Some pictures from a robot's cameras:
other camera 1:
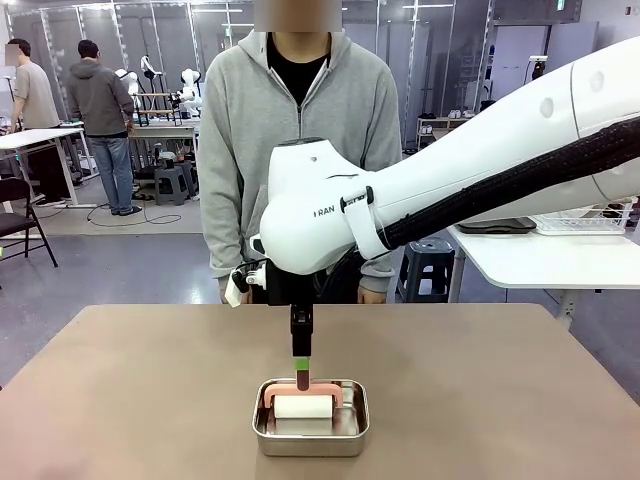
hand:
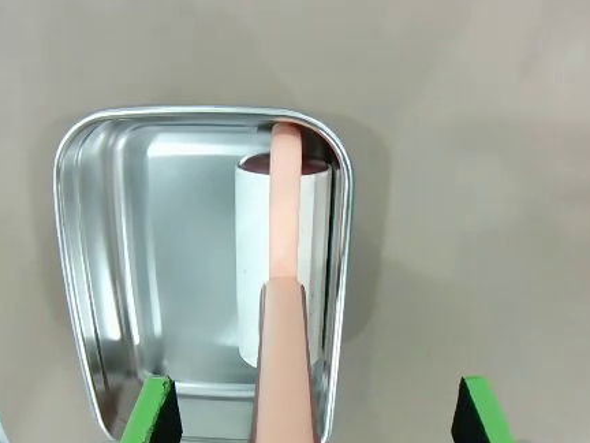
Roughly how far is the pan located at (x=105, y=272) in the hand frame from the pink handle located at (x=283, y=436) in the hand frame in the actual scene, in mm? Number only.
166
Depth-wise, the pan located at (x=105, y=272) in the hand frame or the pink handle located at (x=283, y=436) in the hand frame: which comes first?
pink handle
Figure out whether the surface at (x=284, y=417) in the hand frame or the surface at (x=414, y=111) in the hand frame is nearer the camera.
surface at (x=284, y=417) in the hand frame
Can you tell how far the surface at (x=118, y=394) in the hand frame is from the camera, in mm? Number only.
258
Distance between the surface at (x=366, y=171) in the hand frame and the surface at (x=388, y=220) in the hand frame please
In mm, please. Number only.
30
